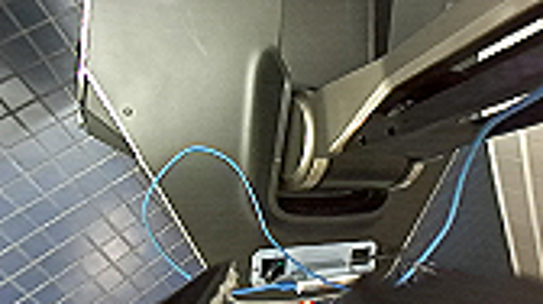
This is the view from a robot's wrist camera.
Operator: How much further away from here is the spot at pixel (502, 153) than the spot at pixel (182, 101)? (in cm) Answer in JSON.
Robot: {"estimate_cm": 73.0}
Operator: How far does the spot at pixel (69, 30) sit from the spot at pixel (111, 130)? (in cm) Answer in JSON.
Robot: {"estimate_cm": 32.7}
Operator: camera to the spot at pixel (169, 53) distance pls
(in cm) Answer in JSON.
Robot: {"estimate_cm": 33.3}
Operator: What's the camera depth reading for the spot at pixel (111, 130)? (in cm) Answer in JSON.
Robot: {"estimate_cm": 34.6}
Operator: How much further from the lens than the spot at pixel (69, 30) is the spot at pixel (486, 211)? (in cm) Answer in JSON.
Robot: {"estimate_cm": 67.8}
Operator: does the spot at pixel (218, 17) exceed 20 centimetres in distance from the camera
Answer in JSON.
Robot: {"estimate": true}
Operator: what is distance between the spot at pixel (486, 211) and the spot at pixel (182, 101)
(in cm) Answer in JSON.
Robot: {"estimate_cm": 136.8}
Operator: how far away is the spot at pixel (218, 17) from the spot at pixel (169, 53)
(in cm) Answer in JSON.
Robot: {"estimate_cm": 7.5}
